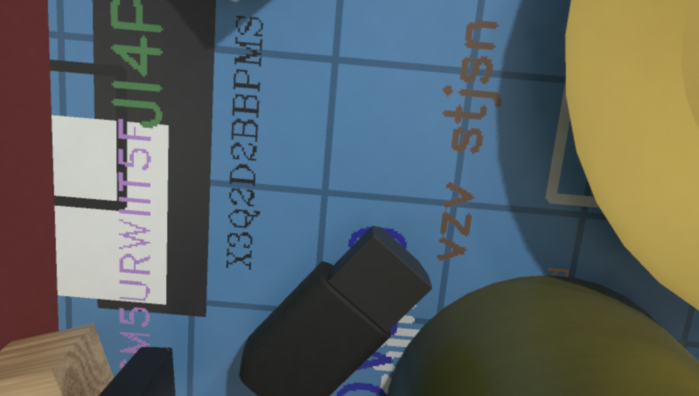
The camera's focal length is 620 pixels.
Between the surface at (84, 69) and the block located at (46, 371), how far is it? Answer in a sentence.
=> It comes to 2.9 inches.
Depth of the surface at (327, 159) from the viewer? Answer in a sentence.
=> That's 6.3 inches.
Depth to the block located at (46, 371), please. Tell me briefly.
=> Estimated at 5.8 inches.
